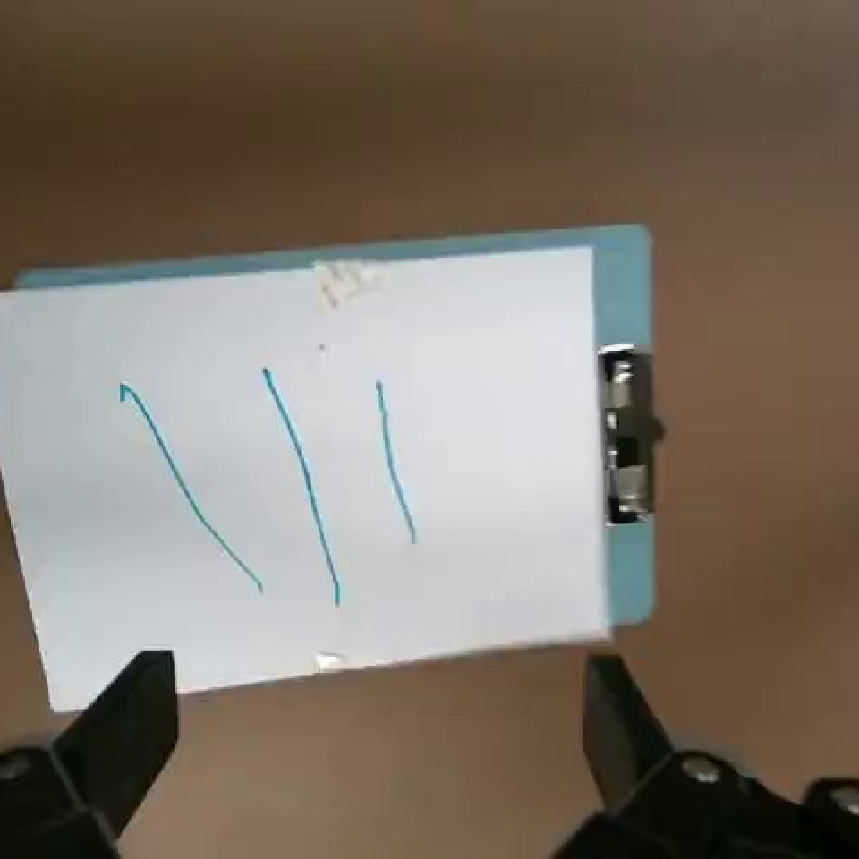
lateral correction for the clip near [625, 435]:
Right
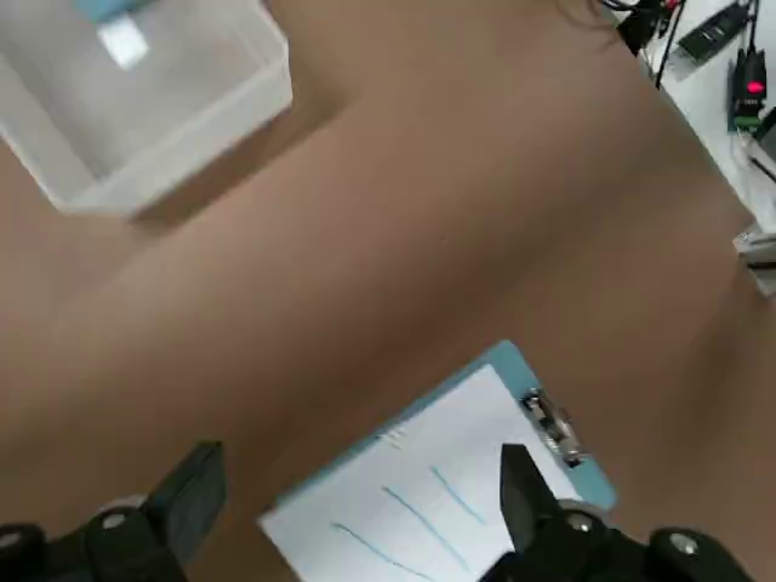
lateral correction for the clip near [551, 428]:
Right
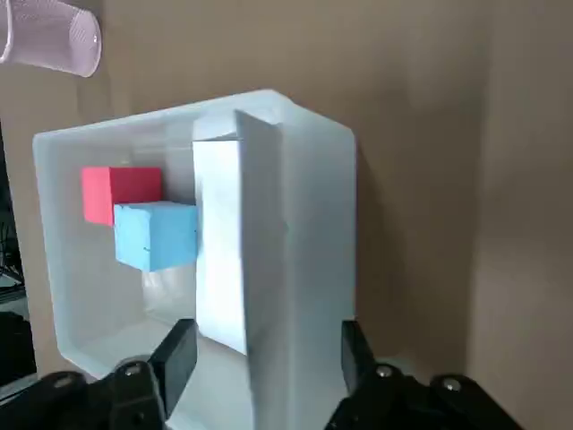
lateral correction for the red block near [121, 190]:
Left
